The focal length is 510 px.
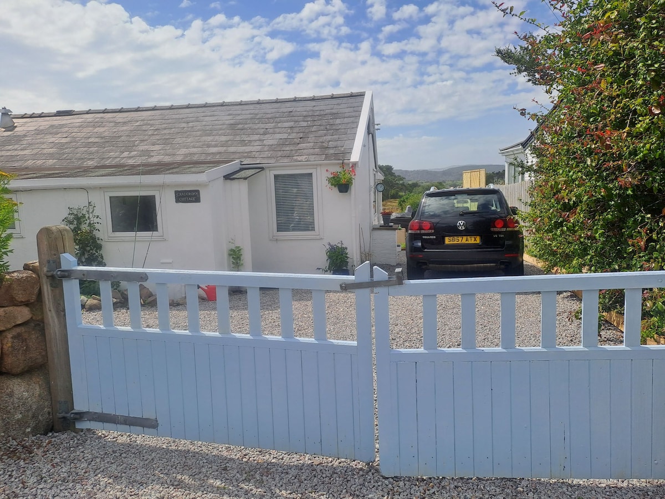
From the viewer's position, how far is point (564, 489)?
2.86 metres

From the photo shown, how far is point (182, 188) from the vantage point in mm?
9742

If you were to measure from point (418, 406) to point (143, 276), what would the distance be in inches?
76.1

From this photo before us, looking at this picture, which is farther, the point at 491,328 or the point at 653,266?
the point at 491,328

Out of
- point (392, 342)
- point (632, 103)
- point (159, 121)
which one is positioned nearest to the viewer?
point (632, 103)

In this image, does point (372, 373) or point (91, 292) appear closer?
point (372, 373)

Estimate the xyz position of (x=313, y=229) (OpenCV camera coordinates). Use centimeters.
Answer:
(-44, -46, 1170)

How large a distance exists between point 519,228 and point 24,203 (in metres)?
9.18

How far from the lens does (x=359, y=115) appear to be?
13219 millimetres

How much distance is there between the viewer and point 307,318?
24.8ft

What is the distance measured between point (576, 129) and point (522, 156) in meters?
25.3

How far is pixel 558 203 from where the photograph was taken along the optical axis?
519 cm

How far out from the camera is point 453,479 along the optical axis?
119 inches

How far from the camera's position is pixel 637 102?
365 cm

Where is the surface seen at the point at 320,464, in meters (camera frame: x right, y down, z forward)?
(-0.08, 1.35, 3.21)

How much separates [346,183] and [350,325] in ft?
15.6

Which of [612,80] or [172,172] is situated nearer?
[612,80]

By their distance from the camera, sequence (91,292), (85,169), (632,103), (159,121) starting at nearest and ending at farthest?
1. (632,103)
2. (91,292)
3. (85,169)
4. (159,121)

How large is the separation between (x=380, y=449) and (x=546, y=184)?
4.19 meters

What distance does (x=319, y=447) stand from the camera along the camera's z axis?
3.09m

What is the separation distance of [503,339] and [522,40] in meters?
4.60

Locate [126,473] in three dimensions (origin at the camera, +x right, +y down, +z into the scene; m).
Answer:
(-1.28, 1.39, 3.19)

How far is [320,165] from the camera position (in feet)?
37.4
